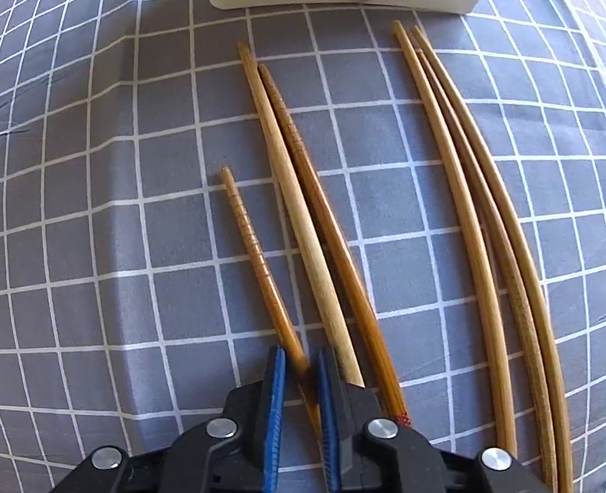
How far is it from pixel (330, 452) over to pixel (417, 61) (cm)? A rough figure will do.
roughly 15 cm
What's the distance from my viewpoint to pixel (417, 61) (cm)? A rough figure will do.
roughly 14 cm
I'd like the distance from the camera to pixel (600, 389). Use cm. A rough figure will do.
roughly 13 cm
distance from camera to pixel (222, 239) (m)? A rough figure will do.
roughly 0.13 m
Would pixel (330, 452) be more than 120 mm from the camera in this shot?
nope
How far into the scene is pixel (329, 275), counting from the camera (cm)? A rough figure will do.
roughly 13 cm
